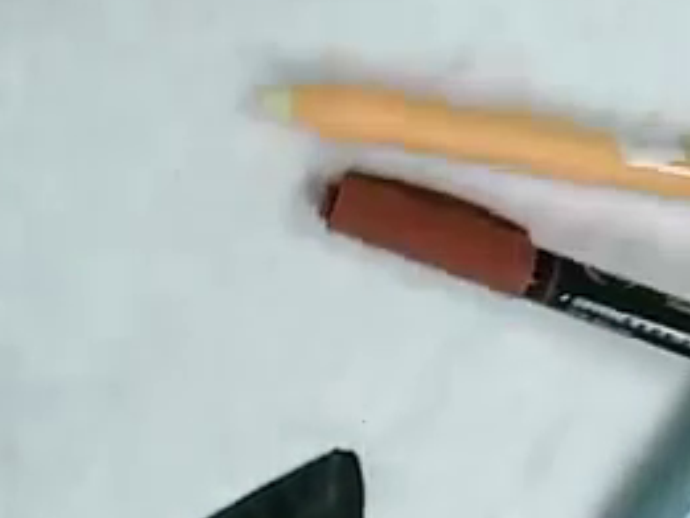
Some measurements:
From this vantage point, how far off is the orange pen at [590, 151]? Estimated at 24.3 centimeters.
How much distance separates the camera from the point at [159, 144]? Close to 22.9 centimeters.
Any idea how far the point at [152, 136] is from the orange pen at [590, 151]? Around 8.8 centimeters.
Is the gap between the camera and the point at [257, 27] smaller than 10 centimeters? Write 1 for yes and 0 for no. 0
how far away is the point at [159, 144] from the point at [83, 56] roughly 2.1 centimeters
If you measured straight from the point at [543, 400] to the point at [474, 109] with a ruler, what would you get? Roughly 6.5 centimeters in a straight line.
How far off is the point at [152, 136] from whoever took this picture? About 22.9 centimeters from the camera.
